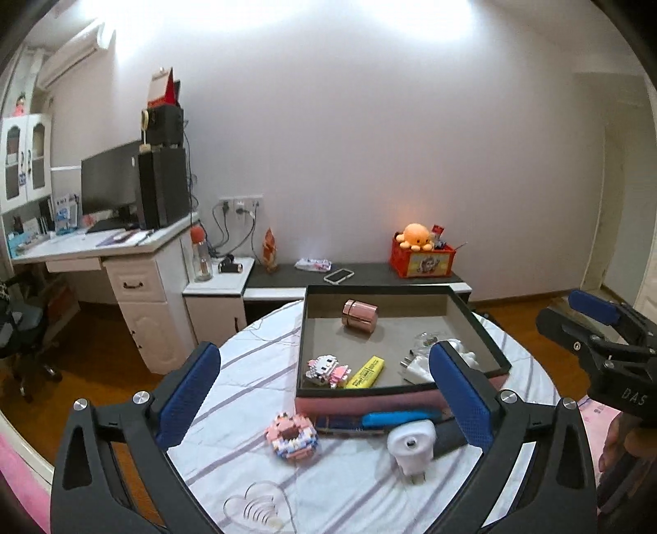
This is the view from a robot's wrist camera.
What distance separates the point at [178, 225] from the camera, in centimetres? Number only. 99.6
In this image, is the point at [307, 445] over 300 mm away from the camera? no
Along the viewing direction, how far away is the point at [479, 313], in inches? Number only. 64.4
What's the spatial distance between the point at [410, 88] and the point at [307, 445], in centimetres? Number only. 152.9
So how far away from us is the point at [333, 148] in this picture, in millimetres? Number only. 1191
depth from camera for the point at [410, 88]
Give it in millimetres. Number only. 1062
